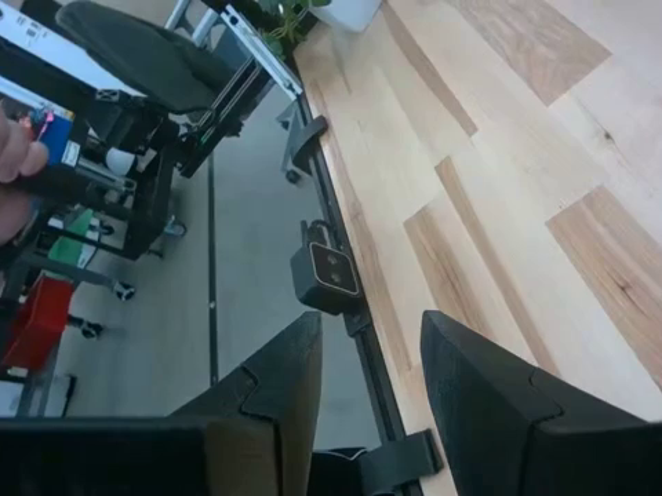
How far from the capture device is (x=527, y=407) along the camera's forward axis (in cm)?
6.2

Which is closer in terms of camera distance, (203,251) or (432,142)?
(432,142)

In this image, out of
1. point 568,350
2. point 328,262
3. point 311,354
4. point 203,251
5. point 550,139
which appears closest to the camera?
point 311,354

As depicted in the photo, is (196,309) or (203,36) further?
(196,309)

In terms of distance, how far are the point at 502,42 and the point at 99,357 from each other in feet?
12.394

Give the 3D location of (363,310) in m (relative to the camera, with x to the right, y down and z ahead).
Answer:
(0.026, 0.050, 0.355)

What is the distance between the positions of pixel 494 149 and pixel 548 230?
8.1 cm

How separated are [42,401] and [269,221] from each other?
2.040m

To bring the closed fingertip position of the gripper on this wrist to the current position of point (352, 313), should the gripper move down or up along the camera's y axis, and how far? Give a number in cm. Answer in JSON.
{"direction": "down", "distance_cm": 3.4}

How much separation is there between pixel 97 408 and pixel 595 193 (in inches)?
140.89

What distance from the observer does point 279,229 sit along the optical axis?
218.7 centimetres

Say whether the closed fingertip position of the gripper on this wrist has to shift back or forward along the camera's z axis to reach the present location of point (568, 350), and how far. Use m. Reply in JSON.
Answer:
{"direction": "forward", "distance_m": 0.128}

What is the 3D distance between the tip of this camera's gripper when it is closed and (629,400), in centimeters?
17.4

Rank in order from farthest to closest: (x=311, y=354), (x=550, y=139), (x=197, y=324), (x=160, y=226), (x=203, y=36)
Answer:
(x=160, y=226) > (x=197, y=324) > (x=203, y=36) > (x=550, y=139) > (x=311, y=354)

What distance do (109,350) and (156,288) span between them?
0.713 meters

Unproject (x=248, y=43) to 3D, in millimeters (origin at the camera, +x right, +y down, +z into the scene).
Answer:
(-108, -270, 590)

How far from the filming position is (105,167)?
3211mm

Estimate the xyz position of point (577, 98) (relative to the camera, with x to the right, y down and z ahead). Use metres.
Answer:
(0.159, -0.096, 0.288)

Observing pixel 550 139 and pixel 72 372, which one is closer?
pixel 550 139

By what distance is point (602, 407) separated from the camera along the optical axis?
0.205 ft

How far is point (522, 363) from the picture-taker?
7.8 cm

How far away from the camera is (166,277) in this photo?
303.7 cm

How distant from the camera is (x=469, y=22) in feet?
1.279

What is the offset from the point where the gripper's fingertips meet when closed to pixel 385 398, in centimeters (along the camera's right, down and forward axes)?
(2.8, 8.6, 20.3)

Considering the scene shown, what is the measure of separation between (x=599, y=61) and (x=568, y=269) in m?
0.141

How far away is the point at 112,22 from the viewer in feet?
4.713

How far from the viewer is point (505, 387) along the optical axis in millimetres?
68
